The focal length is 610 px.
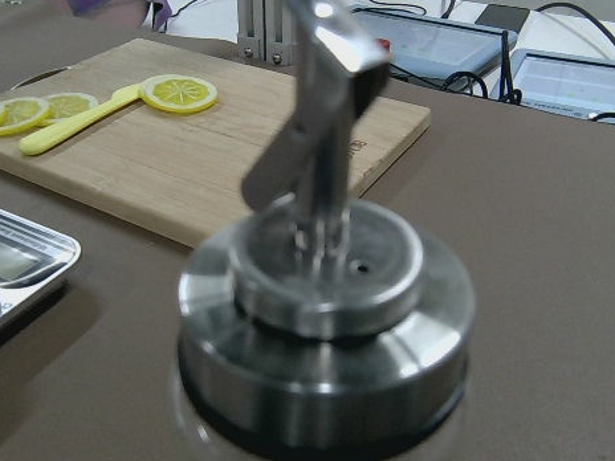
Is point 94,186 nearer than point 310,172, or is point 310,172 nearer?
point 310,172

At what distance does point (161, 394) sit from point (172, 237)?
121 millimetres

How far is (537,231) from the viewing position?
1.315 feet

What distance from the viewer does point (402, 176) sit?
454mm

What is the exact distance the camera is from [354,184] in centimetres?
41.5

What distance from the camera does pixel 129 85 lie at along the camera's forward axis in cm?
54.2

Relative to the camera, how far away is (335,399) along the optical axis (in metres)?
0.134

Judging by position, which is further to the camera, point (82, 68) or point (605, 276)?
point (82, 68)

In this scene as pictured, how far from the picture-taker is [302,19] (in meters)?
0.115

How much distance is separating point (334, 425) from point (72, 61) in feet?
1.957

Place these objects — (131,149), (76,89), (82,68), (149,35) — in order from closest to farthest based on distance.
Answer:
(131,149) < (76,89) < (82,68) < (149,35)

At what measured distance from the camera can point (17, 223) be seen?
365 millimetres

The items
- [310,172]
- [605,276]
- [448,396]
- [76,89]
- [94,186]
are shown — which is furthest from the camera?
[76,89]

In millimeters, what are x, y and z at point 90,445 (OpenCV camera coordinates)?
(-95, 94, 266)

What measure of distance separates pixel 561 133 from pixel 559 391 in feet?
0.942

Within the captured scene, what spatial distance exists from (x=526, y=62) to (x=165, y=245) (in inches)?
25.60

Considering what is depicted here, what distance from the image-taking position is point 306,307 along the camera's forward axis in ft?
0.445

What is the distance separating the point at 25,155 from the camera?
0.439 m

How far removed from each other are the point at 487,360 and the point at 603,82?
0.621 m

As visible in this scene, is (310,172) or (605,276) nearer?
(310,172)

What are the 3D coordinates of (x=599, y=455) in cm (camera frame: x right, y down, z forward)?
(12.7, 9.8, 26.5)

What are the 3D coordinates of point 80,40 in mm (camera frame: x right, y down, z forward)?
(-253, -212, 685)

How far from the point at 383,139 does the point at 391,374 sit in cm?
34.7
